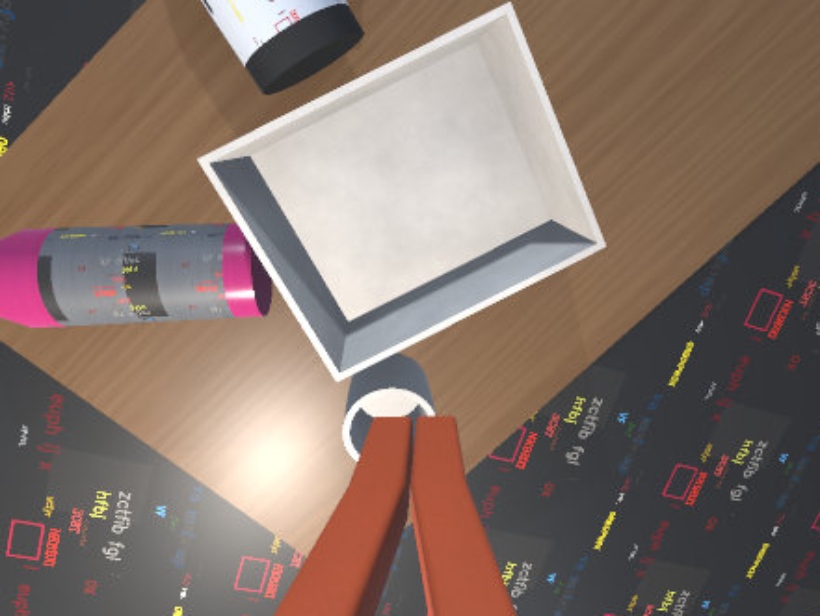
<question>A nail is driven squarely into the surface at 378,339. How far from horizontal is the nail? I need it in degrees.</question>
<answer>0</answer>
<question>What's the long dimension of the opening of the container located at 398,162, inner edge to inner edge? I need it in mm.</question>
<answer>153</answer>
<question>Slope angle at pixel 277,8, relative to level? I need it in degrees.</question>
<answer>1</answer>
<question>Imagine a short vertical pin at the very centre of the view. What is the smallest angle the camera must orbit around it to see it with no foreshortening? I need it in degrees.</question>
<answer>72</answer>
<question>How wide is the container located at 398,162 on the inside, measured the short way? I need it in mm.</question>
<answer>121</answer>
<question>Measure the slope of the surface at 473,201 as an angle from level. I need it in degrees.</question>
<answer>0</answer>
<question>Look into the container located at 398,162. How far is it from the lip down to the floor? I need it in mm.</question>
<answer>82</answer>
